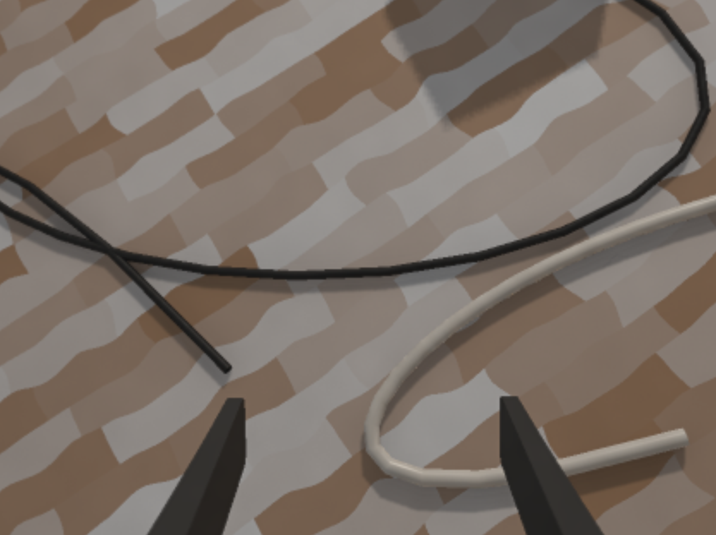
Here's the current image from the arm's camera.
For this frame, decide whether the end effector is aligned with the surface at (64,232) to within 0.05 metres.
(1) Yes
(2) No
2

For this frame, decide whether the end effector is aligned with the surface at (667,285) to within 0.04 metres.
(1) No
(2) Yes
1

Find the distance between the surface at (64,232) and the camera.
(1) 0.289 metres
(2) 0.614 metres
1

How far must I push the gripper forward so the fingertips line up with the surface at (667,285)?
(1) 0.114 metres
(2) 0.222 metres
1

